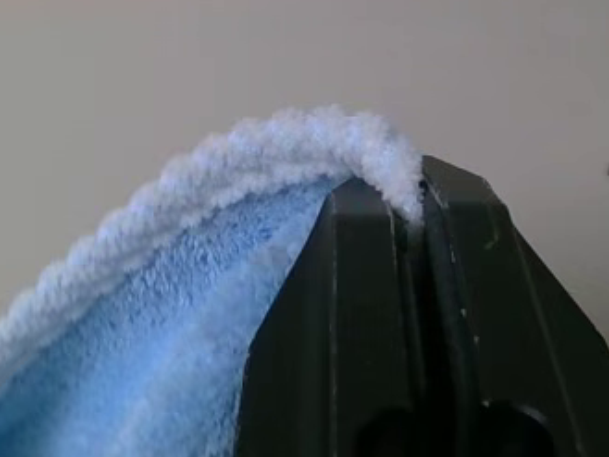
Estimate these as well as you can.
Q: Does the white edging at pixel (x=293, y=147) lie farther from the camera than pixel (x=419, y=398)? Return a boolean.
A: True
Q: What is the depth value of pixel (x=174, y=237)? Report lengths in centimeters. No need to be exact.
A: It's 10 cm away.
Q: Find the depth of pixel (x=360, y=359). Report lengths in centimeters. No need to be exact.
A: Depth: 6 cm.
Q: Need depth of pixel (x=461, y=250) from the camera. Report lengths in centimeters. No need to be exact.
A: 7 cm.
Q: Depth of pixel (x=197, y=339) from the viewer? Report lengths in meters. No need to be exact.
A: I'd say 0.10 m.
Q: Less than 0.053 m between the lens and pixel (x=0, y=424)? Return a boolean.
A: False
